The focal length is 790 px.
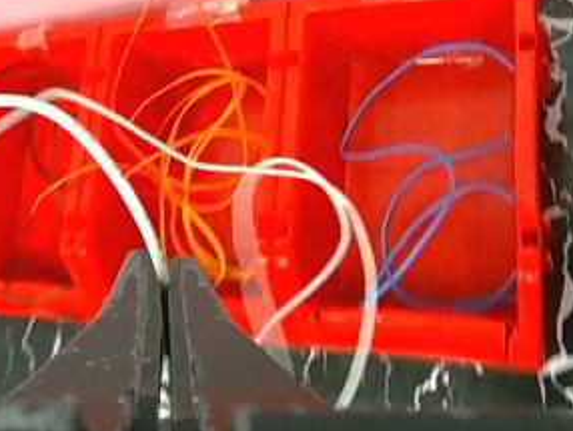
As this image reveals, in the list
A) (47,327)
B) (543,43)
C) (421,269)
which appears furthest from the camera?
(47,327)

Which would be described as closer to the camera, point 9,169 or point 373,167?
point 373,167

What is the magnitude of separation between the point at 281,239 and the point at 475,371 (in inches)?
4.95

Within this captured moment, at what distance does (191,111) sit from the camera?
0.505 meters

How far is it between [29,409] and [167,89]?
481 millimetres

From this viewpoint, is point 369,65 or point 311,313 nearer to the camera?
point 311,313

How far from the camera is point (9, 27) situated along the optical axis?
19.39 inches

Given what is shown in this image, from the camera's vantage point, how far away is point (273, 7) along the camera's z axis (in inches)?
16.38

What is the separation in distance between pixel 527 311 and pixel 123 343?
0.968ft

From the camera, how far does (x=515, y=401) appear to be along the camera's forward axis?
419mm

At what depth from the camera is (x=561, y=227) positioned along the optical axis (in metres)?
0.423

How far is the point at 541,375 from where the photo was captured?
0.415 m

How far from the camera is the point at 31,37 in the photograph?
0.477 m

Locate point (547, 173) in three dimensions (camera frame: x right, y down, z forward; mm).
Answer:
(134, -23, 430)

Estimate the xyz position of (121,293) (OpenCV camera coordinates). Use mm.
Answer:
(-26, 12, 120)

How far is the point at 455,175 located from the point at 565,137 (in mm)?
58

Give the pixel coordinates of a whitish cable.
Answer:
(37, 107)

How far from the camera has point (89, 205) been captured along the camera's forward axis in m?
0.436
